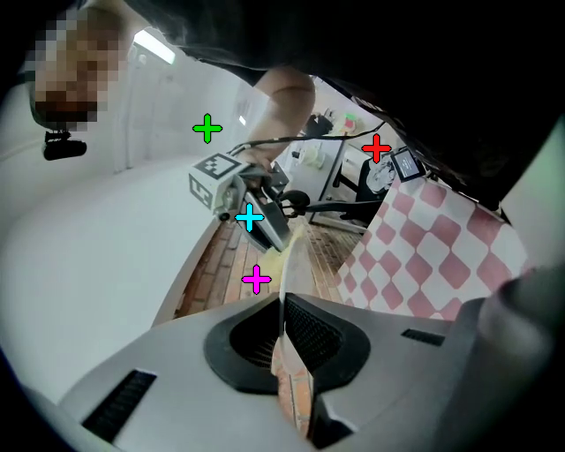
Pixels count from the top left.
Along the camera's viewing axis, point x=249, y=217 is 0.21 m out.
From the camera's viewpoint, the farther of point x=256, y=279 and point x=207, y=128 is point x=207, y=128.
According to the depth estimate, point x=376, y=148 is 1.45 m from the camera.
